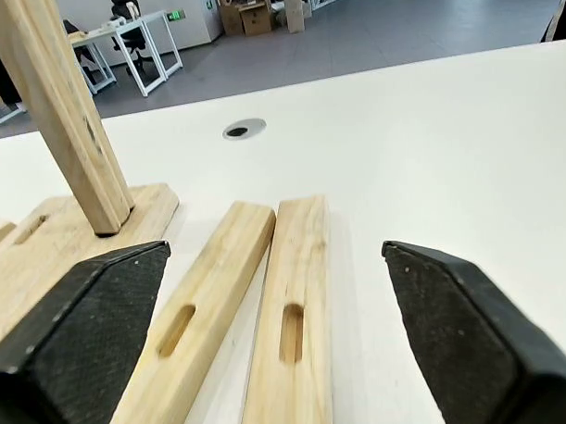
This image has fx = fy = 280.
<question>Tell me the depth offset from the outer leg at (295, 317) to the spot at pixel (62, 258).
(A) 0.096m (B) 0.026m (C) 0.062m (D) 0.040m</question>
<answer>C</answer>
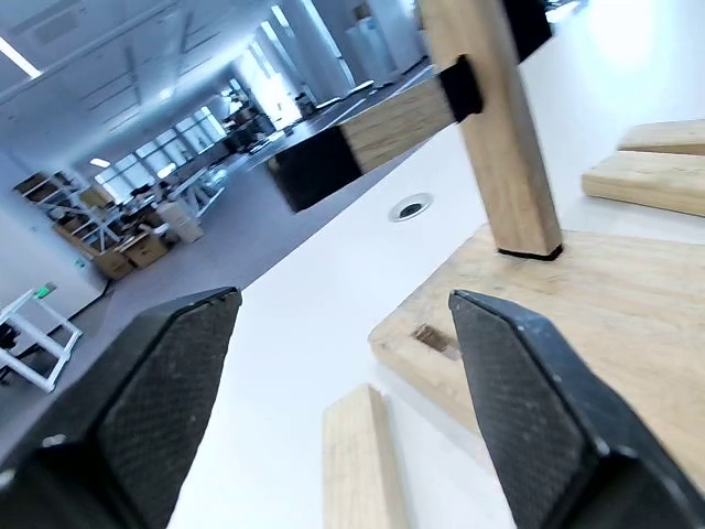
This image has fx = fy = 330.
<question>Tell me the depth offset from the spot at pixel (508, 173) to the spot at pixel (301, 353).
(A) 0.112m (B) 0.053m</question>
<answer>A</answer>
